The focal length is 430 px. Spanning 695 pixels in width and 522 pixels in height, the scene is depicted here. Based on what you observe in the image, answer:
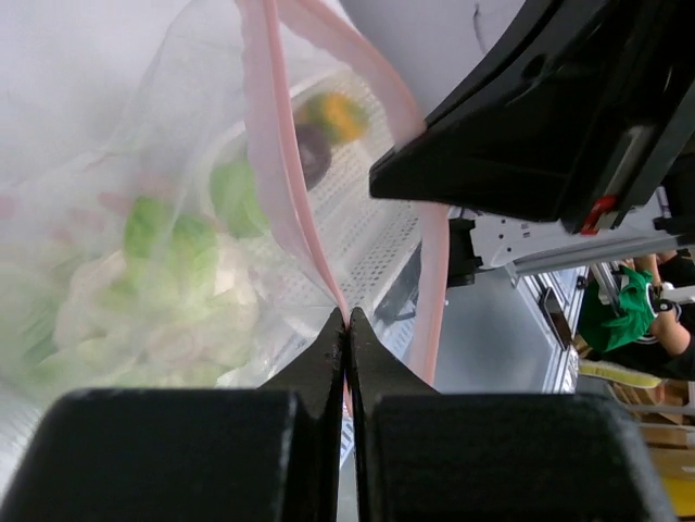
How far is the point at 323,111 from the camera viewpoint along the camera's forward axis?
21.63 inches

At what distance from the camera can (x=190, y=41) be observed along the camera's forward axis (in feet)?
1.522

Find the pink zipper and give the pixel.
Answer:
(269, 163)

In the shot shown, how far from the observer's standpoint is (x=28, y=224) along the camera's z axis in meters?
0.338

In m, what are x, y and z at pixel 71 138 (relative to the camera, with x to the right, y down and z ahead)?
(-0.253, -0.114, 0.379)

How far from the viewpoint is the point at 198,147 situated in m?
0.434

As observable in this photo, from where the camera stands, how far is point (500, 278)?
850mm

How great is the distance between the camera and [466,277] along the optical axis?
548 mm

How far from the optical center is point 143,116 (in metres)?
0.424

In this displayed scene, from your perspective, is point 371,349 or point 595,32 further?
point 595,32

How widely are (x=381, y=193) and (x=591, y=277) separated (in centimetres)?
124.7

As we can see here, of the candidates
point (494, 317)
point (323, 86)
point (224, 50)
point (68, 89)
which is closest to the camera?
point (68, 89)

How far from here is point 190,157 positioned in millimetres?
430

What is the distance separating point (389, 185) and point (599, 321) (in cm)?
138.0

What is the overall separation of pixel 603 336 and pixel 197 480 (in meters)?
1.563

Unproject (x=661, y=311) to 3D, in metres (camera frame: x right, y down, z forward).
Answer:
(0.945, 0.143, 1.277)

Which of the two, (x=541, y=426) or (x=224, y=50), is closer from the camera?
(x=541, y=426)

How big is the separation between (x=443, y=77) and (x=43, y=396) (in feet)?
2.398
